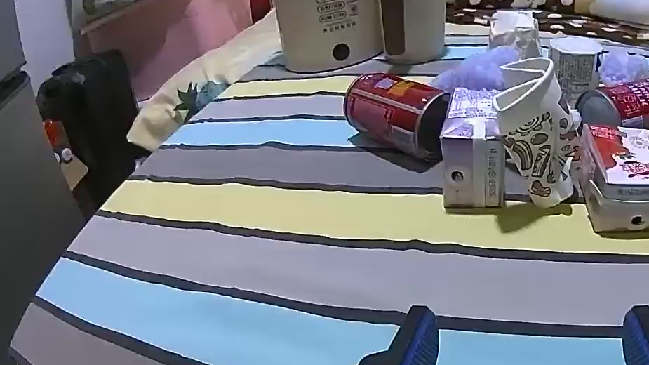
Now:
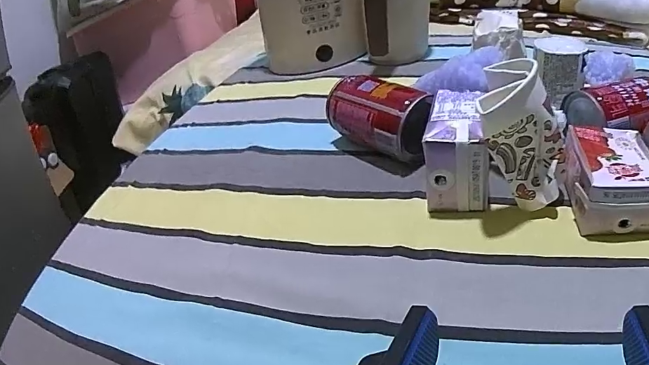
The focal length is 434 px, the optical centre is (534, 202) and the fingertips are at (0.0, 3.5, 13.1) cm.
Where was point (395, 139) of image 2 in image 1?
[412, 136]
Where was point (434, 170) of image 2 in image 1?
[451, 166]
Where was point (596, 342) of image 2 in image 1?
[605, 335]
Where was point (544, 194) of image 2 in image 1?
[558, 190]
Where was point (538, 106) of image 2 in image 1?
[554, 105]
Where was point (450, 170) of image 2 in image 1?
[466, 167]
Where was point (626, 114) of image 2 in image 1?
[640, 113]
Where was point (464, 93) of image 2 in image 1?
[481, 91]
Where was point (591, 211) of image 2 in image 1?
[605, 208]
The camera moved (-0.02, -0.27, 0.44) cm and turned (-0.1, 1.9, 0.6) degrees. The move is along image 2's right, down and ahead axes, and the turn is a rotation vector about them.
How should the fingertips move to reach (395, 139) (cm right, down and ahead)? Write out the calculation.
Match in image 1: (412, 136)
Lens distortion: small
Without the rotation = (412, 136) rotated by (0.1, -1.9, -0.6) degrees = (396, 136)
Parallax in y = 136 - 139 = -3 px, too small to triangulate
Estimated depth ≈ 27.0 cm
Right of the camera ≈ -9.1 cm
Down from the camera ≈ -4.1 cm
Offset = (right, down, depth) - fingertips = (-9.1, -4.1, 27.0) - (0.0, 3.5, 13.1) = (-9.1, -7.6, 13.9) cm
Between the fingers? no
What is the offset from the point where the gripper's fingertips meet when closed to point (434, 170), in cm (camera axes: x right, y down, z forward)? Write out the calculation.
Match in image 1: (451, 166)
Lens distortion: small
Without the rotation = (451, 166) rotated by (0.1, -1.9, -0.6) degrees = (436, 166)
Parallax in y = 166 - 170 = -4 px, too small to triangulate
Estimated depth ≈ 24.0 cm
Right of the camera ≈ -5.7 cm
Down from the camera ≈ -1.8 cm
Offset = (right, down, depth) - fingertips = (-5.7, -1.8, 24.0) - (0.0, 3.5, 13.1) = (-5.7, -5.3, 10.9) cm
Between the fingers? no
